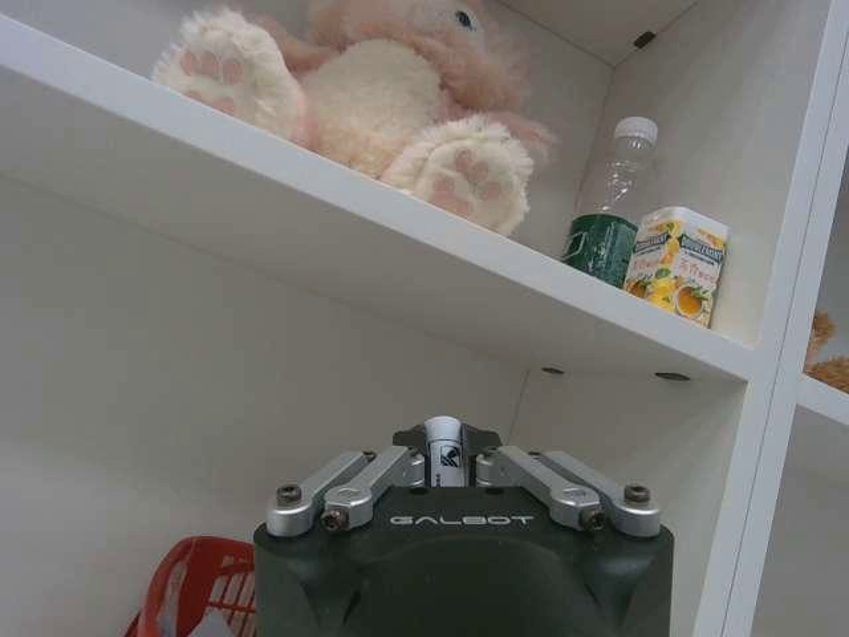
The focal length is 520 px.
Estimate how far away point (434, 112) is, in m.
0.359
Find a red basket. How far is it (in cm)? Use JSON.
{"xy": [204, 576], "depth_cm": 38.5}
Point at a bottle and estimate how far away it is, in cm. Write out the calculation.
Pixel: (600, 244)
Opposite edges: (582, 188), (640, 205)
Size in the image = √((640 − 582)² + (205 − 188)²) = 60 px
Real size ≈ 4.7 cm
Distance from the camera = focal length × real size ÷ size in the image = 520 × 4.7 ÷ 60 = 40.7 cm
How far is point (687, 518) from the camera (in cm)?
28.6
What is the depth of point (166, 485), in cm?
40.1
